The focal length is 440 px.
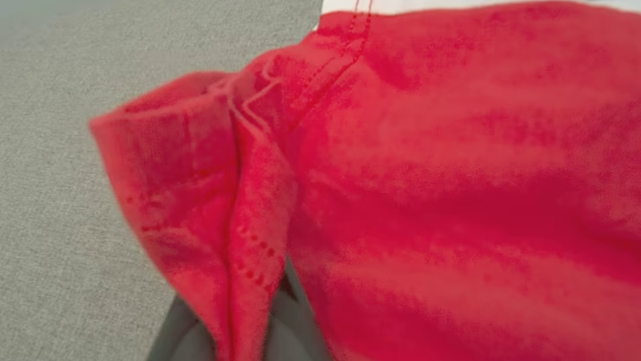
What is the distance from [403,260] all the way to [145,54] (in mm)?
207

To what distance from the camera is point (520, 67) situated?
0.15 metres

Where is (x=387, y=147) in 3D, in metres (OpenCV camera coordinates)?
(0.020, -0.010, 0.144)

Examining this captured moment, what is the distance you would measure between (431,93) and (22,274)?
0.642ft

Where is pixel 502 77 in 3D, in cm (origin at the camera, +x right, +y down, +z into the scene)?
(5.5, -3.2, 15.1)

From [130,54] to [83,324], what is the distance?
0.561 ft

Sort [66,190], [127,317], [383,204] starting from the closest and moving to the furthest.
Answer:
[383,204], [127,317], [66,190]

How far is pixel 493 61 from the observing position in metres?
0.15

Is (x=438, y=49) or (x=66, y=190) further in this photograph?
(x=66, y=190)

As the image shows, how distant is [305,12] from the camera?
0.25 meters

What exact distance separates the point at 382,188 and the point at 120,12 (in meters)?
0.26

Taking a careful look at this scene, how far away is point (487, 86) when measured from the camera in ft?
0.49

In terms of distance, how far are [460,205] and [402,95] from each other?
1.62 inches

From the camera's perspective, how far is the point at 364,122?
0.15m

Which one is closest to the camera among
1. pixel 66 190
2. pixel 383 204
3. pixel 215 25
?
pixel 383 204

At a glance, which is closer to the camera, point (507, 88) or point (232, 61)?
point (507, 88)

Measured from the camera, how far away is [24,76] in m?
0.28

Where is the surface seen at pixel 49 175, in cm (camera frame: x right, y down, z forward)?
(-14.8, -0.3, 21.9)

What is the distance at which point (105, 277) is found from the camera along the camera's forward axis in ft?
0.59

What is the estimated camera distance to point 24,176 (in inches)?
8.80

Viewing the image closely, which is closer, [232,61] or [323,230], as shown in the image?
[323,230]

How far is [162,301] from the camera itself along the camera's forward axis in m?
0.17

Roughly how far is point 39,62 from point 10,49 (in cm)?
5.5
